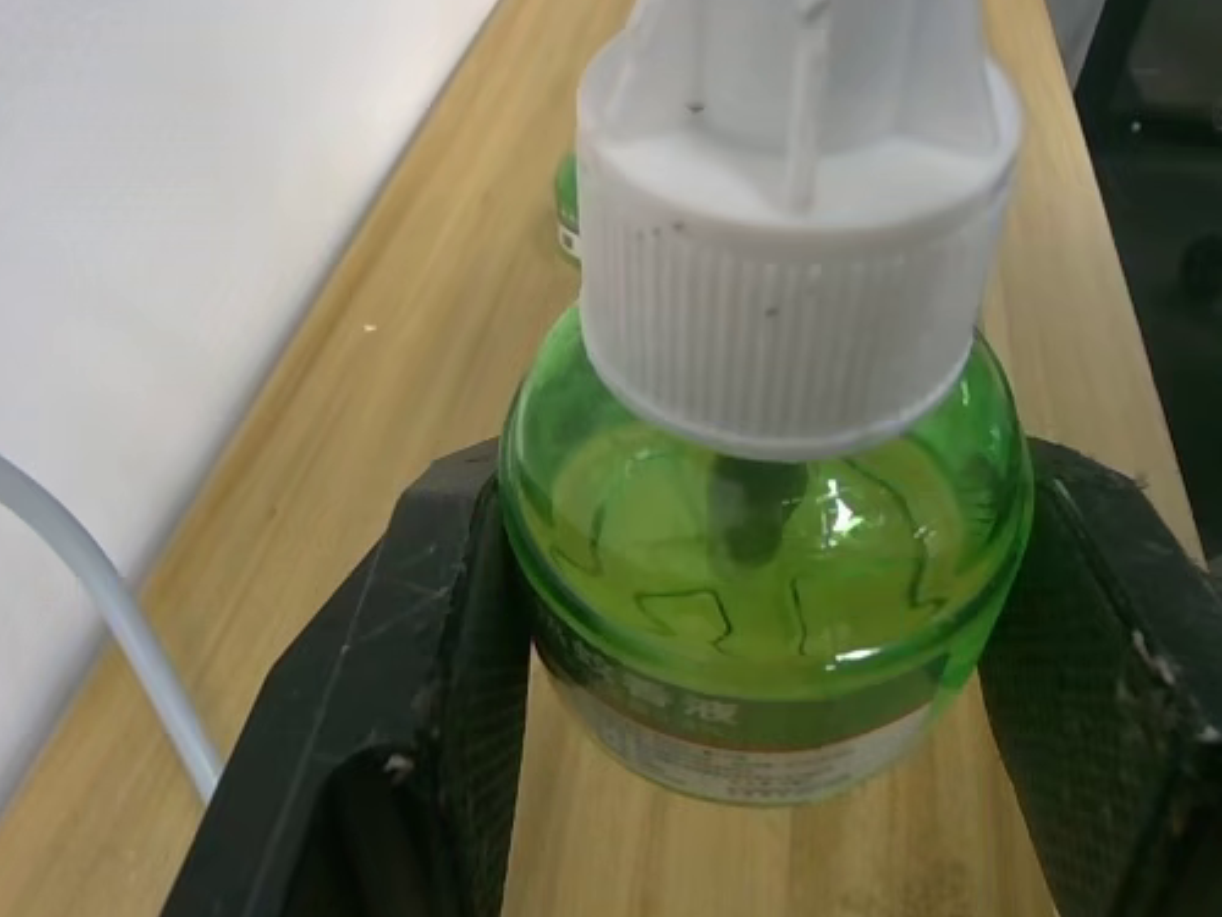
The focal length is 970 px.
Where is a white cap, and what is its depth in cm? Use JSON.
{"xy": [885, 123], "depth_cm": 5.5}
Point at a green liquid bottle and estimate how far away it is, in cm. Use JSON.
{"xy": [758, 627], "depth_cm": 6.5}
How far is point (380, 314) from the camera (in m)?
0.366
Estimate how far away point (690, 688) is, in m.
0.068
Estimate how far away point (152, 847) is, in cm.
23.1
